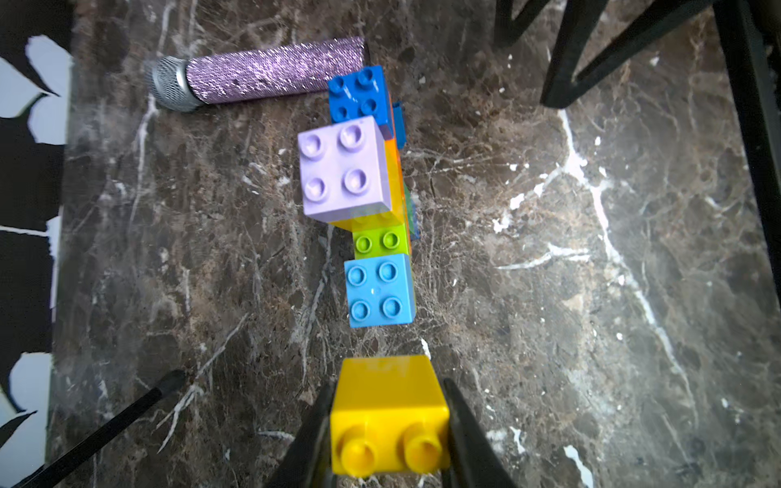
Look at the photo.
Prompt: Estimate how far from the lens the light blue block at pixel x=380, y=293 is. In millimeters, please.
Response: 134 mm.

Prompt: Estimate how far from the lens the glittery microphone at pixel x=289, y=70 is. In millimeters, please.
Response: 258 mm.

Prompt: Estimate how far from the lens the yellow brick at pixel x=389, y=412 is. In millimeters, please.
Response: 71 mm.

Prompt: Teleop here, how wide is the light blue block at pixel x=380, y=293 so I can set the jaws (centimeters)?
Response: 3.3 cm.

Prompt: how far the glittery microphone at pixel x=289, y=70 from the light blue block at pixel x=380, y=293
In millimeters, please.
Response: 230 mm.

